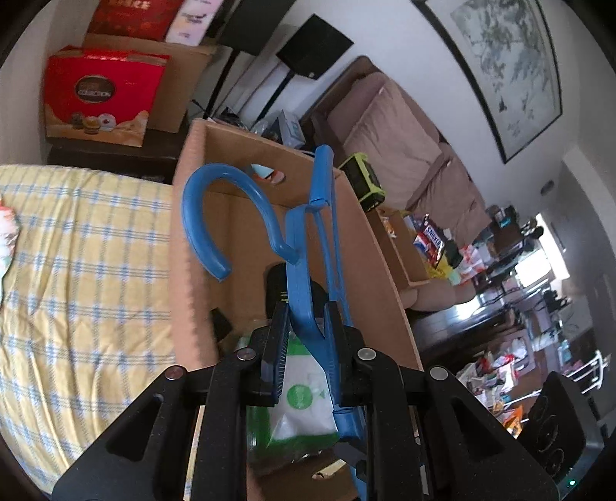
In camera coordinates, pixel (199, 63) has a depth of 0.40 meters.
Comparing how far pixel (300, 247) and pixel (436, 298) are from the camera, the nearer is pixel (300, 247).
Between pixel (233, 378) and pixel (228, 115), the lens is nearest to pixel (233, 378).
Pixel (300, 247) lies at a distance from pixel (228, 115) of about 0.92 meters.
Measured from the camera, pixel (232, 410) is 0.05 meters away.
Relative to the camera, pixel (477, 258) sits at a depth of 1.25 meters.
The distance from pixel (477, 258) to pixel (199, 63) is 1.70 meters.
